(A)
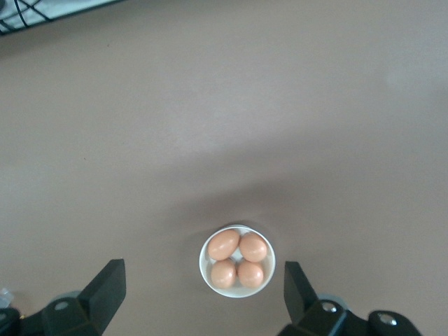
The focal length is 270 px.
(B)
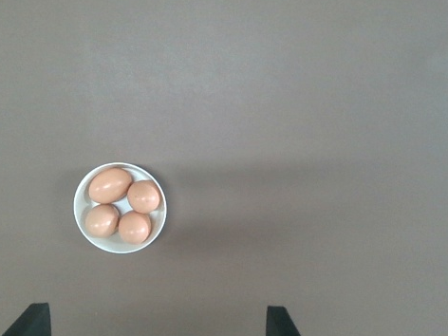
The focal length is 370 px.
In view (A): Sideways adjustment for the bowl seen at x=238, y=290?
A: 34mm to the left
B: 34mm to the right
B: 34mm to the right

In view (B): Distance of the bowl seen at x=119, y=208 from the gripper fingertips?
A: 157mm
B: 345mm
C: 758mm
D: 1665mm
B: 345mm

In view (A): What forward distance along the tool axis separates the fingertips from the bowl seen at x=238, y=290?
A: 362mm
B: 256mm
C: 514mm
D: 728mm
B: 256mm

